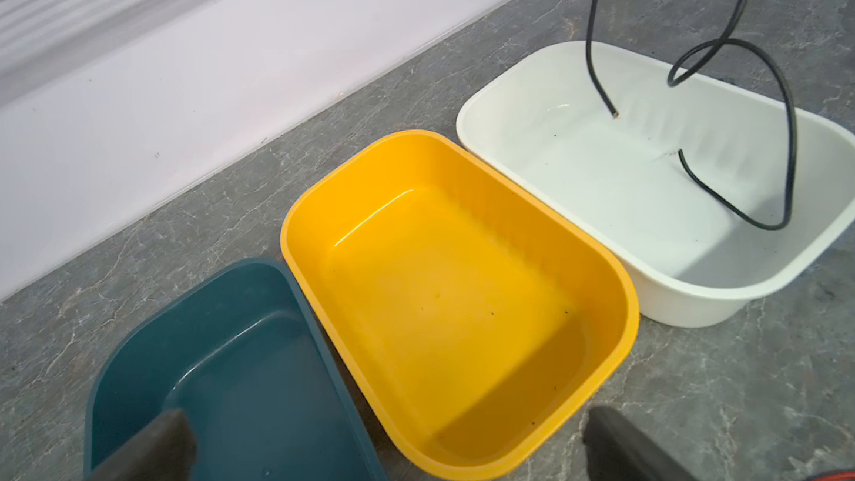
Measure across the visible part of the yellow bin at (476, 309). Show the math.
Actual size ~ 24.4 cm
Opposite edges: (332, 173), (569, 417)
Size in the image = sqrt((569 - 332)**2 + (417 - 173)**2) = 340 px
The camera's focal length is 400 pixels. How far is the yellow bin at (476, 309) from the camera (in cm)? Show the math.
Depth = focal length * actual size / size in the image = 400 * 24.4 / 340 = 28.7 cm
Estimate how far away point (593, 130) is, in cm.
38.4
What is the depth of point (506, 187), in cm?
29.1
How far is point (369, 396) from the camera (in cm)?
22.6
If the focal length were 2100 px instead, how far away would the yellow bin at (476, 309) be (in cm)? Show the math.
Depth = focal length * actual size / size in the image = 2100 * 24.4 / 340 = 150.7 cm
